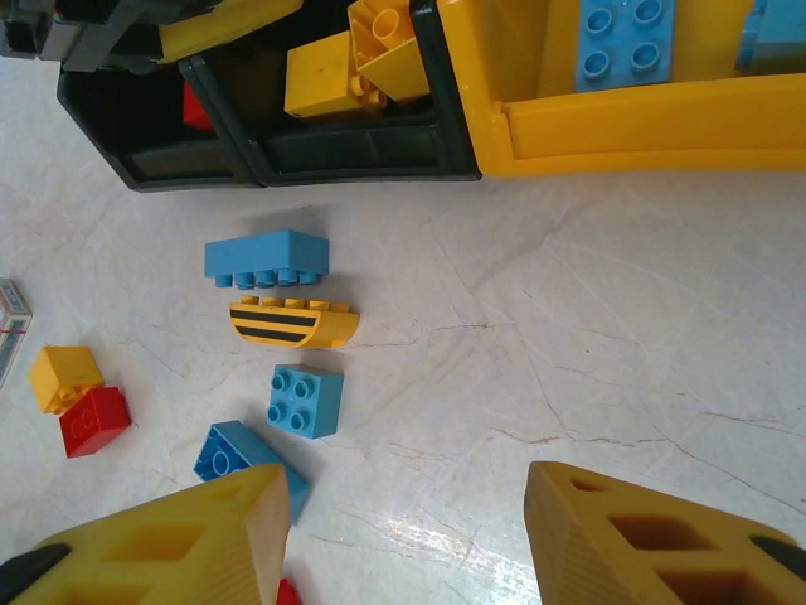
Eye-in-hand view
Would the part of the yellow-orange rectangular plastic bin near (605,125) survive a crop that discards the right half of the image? no
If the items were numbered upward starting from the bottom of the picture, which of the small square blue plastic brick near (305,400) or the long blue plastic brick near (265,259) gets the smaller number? the small square blue plastic brick
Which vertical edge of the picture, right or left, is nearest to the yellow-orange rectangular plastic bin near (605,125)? right
